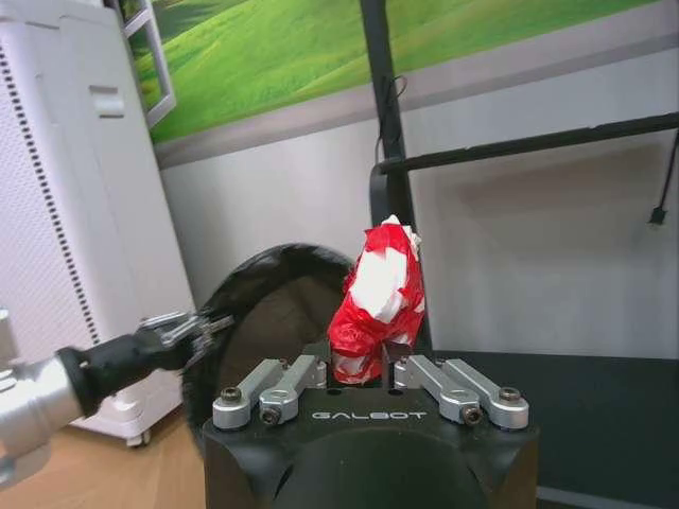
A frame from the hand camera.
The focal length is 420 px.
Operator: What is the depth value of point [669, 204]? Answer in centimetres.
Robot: 79.8
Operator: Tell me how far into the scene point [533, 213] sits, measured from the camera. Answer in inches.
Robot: 36.3
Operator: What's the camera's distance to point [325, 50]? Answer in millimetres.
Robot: 1037
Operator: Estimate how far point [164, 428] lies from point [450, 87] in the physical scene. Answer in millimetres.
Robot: 1115
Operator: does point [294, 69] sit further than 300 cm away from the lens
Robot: No
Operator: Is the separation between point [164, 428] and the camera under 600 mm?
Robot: No
